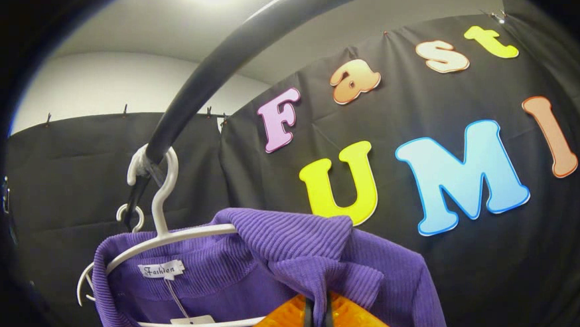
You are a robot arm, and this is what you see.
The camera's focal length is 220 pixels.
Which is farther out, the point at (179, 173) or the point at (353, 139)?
the point at (179, 173)

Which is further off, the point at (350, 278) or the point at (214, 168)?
the point at (214, 168)

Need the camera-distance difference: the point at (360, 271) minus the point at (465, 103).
-380 millimeters

